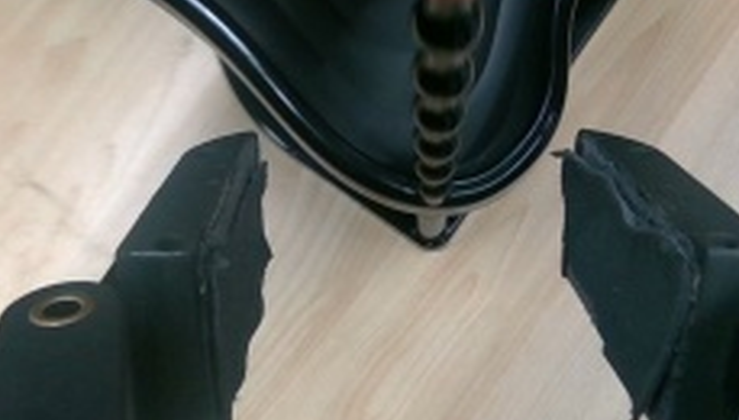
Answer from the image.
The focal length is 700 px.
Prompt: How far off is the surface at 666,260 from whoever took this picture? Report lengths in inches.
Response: Estimated at 3.3 in.

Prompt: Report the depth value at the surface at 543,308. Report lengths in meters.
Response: Roughly 0.395 m.

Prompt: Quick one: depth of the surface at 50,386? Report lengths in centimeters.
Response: I'd say 6.4 cm.

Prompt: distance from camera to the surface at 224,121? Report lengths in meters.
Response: 0.427 m or so.

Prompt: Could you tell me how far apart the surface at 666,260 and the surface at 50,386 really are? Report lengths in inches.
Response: Just about 2.7 in.

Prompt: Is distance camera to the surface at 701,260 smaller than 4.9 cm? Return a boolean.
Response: false

